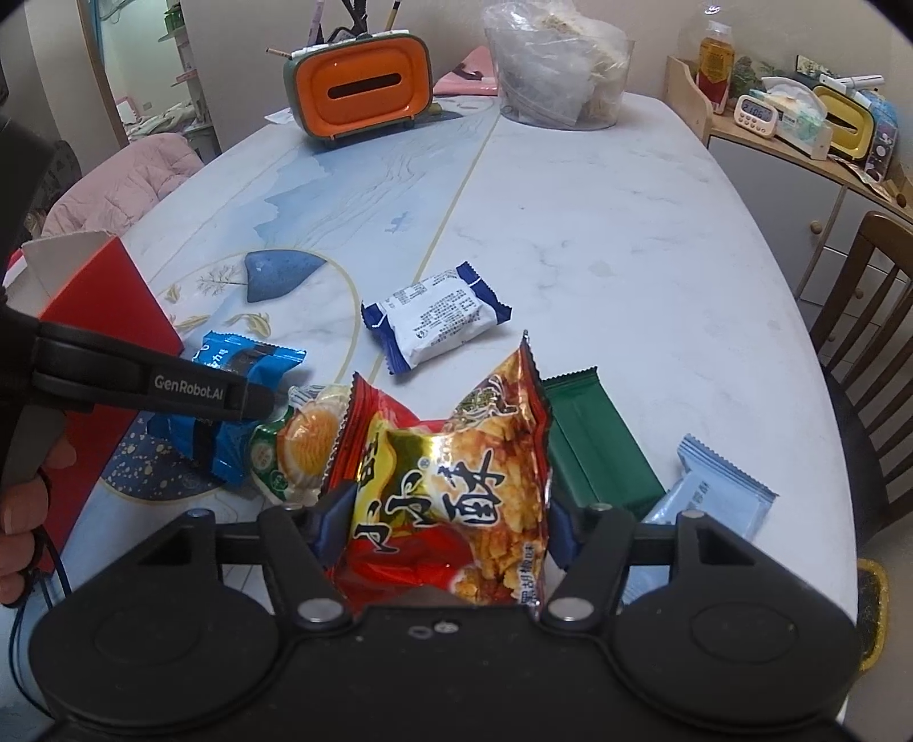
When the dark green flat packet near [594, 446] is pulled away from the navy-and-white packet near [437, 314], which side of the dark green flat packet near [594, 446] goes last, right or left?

Left.

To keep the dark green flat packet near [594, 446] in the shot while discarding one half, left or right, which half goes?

Left.

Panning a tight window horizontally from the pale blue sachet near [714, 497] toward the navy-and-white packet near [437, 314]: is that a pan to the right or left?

Left.

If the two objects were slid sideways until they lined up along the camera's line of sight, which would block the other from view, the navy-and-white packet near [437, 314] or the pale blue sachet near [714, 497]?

The pale blue sachet.

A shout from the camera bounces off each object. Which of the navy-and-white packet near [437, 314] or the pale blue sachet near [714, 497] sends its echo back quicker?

The pale blue sachet.

